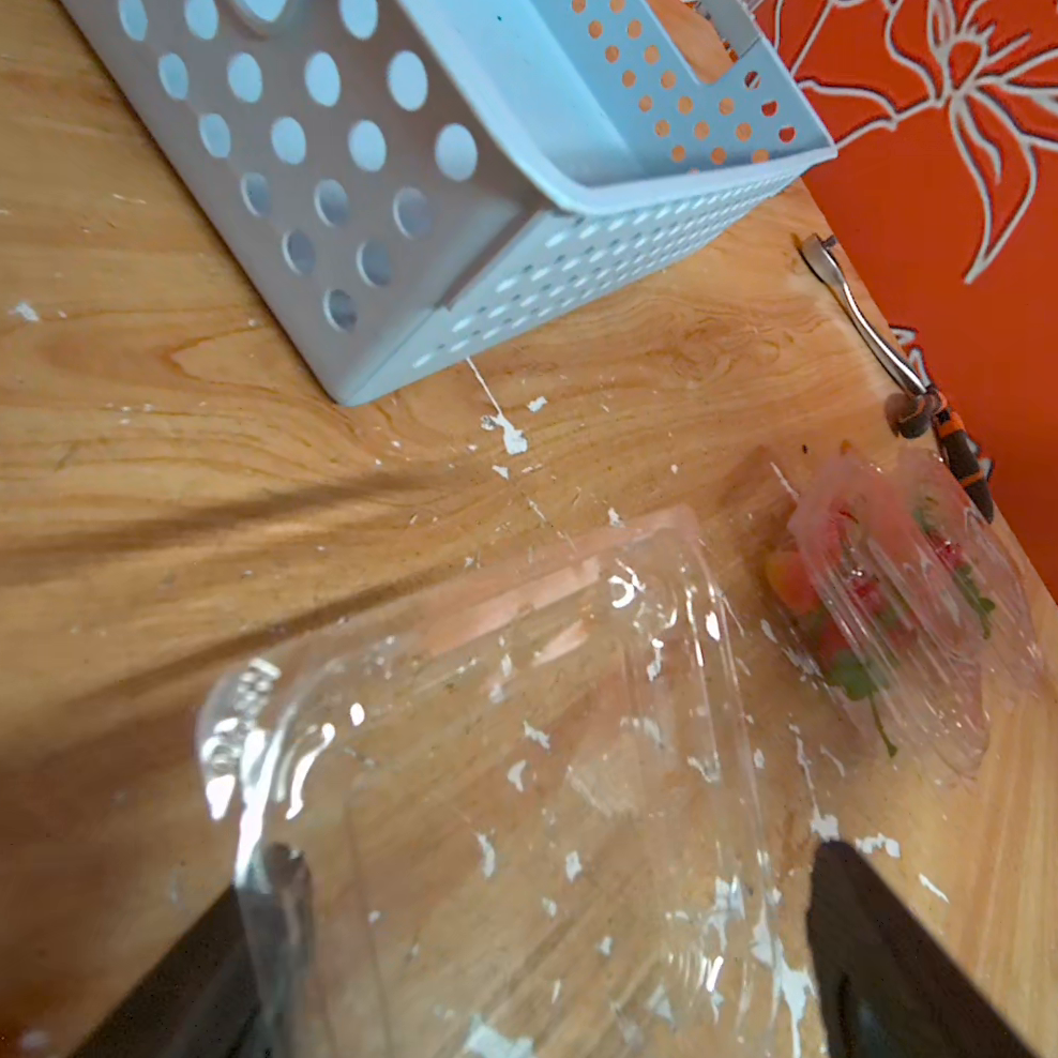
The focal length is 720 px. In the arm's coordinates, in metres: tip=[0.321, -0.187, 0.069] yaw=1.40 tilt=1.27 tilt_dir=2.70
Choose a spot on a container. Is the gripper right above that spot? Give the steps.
Container: at (372, 28)
Where the gripper would land: (360, 939)
Error right in the picture ≈ -0.061 m
Error up in the picture ≈ 0.121 m
Picture right, in the arm's axes = (cos(yaw), sin(yaw)) = (cos(1.40), sin(1.40)) = (0.170, 0.985)
Picture up, in the arm's axes = (-sin(yaw), cos(yaw)) = (-0.985, 0.170)
Move = error right * picture right + error up * picture up = -0.061 * (0.170, 0.985) + 0.121 * (-0.985, 0.170) = (-0.130, -0.040) m
Target = tip + move = (0.321, -0.187) + (-0.130, -0.040) = (0.191, -0.227) m
Distance to move = sqrt((-0.130)^2 + (-0.040)^2) = 0.136 m
Lined up (within 0.02 m)? 0.136 >= 0.02, so no
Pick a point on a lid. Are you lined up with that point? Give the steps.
Lid: at (486, 751)
Where the gripper would land: (360, 939)
Error right in the picture ≈ 0.024 m
Error up in the picture ≈ 0.037 m
Picture right, in the arm's axes = (cos(yaw), sin(yaw)) = (cos(1.40), sin(1.40)) = (0.170, 0.985)
Picture up, in the arm's axes = (-sin(yaw), cos(yaw)) = (-0.985, 0.170)
Move = error right * picture right + error up * picture up = 0.024 * (0.170, 0.985) + 0.037 * (-0.985, 0.170) = (-0.032, 0.030) m
Target = tip + move = (0.321, -0.187) + (-0.032, 0.030) = (0.289, -0.157) m
Distance to move = sqrt((-0.032)^2 + 0.030^2) = 0.044 m
Lined up (within 0.02 m)? 0.044 >= 0.02, so no
